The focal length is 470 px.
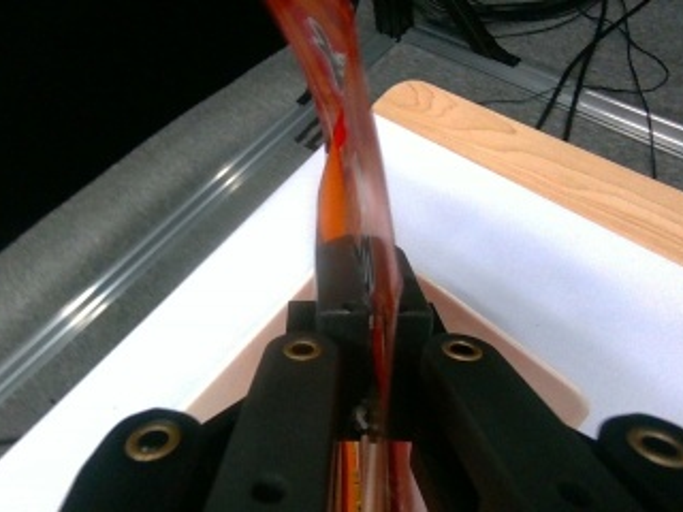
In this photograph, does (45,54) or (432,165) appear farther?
(45,54)

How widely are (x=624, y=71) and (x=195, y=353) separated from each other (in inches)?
51.22

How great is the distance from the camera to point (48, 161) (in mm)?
983

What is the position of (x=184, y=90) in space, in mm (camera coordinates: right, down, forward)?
(-393, -414, 1133)

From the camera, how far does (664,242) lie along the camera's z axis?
321 mm

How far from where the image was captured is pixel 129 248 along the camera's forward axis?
3.866 ft

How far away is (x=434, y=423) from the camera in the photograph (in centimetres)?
7.4

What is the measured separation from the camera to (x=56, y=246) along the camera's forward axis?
1.211 metres

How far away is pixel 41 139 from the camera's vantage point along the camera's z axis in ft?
3.085

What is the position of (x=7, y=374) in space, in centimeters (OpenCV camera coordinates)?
(-80.1, 28.5, 105.2)

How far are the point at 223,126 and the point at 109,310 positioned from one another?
0.605 meters

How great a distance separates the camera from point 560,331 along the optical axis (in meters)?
0.283

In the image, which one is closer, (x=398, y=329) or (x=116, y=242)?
(x=398, y=329)

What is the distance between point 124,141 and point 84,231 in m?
0.300

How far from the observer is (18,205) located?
1.003 m

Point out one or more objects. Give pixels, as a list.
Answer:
- orange plastic packet (353, 161)

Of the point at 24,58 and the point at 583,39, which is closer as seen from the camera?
the point at 24,58

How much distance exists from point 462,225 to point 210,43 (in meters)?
0.997
